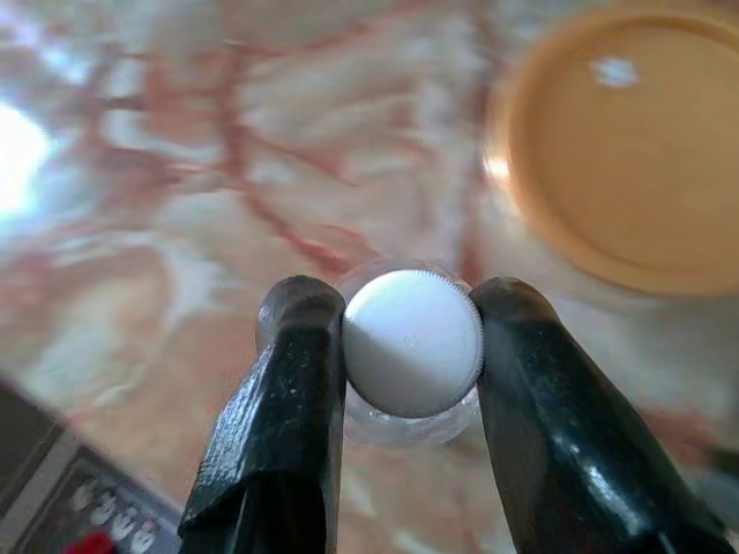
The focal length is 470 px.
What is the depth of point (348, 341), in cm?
8.5
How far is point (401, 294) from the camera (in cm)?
8.7
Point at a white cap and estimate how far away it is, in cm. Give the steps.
Position in the image: (411, 341)
Edge pixels: (412, 270), (412, 417)
Size in the image = 417 - 270 = 147 px
Real size ≈ 2.6 cm
Distance = focal length * real size / size in the image = 470 * 2.6 / 147 = 8.3 cm
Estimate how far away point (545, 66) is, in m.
0.183
